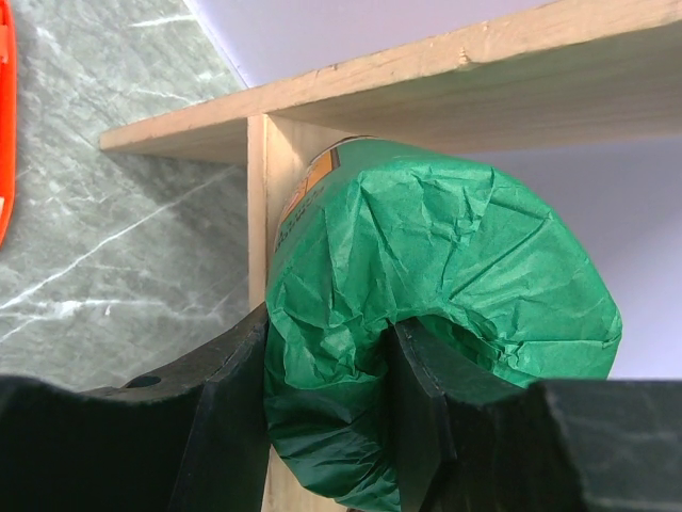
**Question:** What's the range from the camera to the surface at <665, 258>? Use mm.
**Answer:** 382mm.

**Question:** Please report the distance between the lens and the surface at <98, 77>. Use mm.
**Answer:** 340mm.

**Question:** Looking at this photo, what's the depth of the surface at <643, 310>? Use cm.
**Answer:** 43.0cm.

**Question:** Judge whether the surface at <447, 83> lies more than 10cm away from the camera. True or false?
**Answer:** True.

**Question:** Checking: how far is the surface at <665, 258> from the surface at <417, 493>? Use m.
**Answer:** 0.416m.

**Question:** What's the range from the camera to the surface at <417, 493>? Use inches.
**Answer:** 3.0in.

